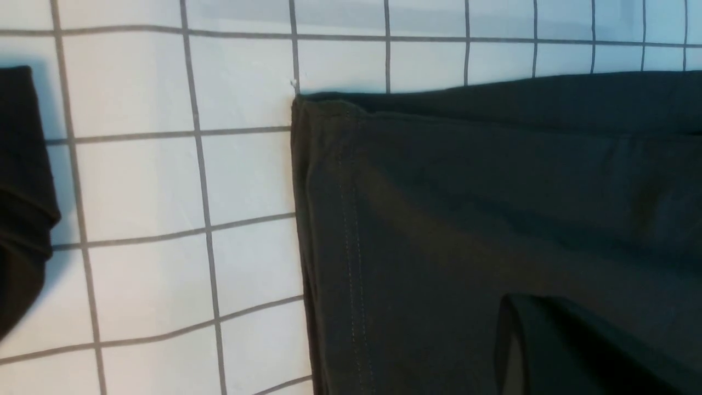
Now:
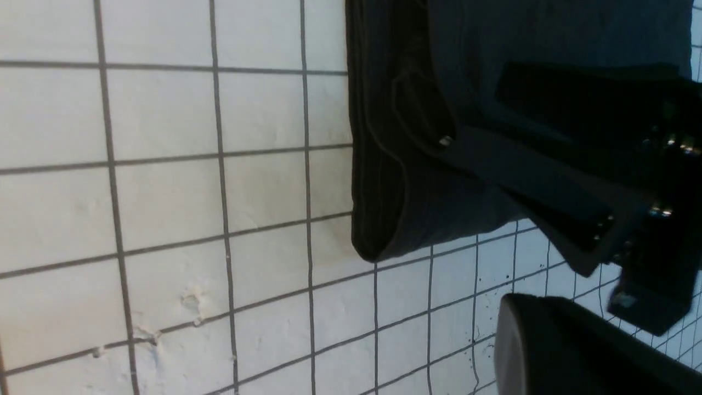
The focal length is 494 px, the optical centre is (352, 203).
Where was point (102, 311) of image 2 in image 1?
out of view
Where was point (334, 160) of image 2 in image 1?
out of view
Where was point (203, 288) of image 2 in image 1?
out of view
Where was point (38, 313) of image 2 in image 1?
out of view
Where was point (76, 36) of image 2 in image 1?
out of view
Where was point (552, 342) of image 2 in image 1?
on the gripper
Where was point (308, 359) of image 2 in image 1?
out of view
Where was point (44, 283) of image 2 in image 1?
out of view
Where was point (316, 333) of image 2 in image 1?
out of view
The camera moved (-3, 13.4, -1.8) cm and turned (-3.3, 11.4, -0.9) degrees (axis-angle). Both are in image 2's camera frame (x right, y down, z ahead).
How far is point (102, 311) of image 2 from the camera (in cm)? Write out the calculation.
Match in image 1: out of view, so can't triangulate
Estimated depth ≈ 20.9 cm
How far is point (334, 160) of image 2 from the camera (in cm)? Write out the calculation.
Match in image 1: out of view, so can't triangulate
Estimated depth ≈ 26.8 cm
